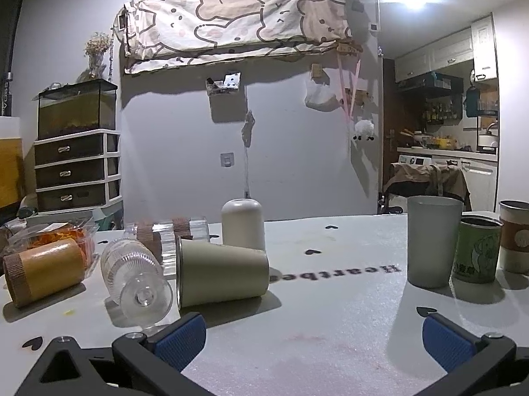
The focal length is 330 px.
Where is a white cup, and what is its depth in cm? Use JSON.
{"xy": [243, 223], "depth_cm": 43.7}
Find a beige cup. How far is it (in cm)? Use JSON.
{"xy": [223, 278], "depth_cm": 34.2}
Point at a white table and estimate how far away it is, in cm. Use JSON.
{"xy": [315, 340], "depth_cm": 30.0}
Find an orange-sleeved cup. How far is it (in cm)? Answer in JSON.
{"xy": [44, 272], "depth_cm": 32.7}
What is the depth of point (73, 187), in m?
0.950
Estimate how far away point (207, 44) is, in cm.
107.9
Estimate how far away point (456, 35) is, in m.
2.129
